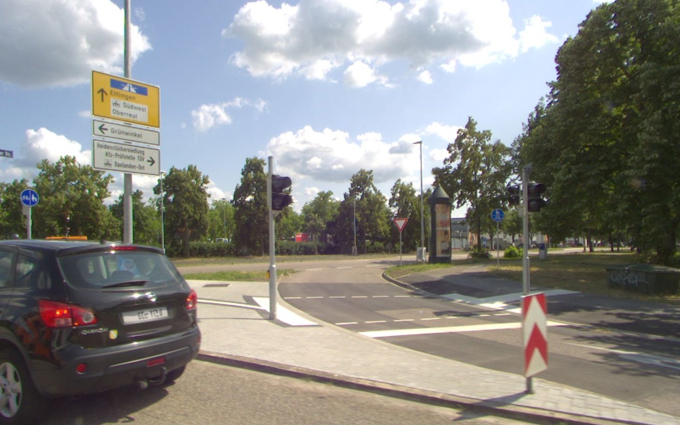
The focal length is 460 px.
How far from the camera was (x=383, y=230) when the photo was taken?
70121 millimetres

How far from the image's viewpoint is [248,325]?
8689 millimetres

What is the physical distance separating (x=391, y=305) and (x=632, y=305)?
5905 mm

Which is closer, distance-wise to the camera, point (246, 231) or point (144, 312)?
point (144, 312)

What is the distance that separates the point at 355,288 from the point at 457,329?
7.88m

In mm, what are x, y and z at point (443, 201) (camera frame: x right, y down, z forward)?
(6860, -641, 31085)

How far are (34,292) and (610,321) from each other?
1063 centimetres

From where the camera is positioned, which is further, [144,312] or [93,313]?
[144,312]

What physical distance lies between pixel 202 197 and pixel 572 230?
36755mm

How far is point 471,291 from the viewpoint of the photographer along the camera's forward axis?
15.1m

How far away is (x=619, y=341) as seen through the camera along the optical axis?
27.0 feet

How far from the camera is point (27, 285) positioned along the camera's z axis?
3.77m

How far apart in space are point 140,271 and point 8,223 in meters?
65.0

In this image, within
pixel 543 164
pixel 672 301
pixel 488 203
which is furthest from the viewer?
pixel 488 203

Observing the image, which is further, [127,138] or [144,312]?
[127,138]

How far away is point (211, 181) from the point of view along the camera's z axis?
49.4 m

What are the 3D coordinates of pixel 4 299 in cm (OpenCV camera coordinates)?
(-291, 72, 380)

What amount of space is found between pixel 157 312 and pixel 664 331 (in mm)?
9455

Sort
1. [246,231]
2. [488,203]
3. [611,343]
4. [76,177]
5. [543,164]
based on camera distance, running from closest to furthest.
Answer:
1. [611,343]
2. [543,164]
3. [488,203]
4. [76,177]
5. [246,231]

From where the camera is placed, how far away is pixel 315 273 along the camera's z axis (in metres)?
25.6

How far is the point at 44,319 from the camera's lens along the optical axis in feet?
11.4

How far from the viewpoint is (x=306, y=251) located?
69904 mm

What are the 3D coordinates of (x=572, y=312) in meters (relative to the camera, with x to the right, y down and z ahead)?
(5.60, 2.34, 11.30)
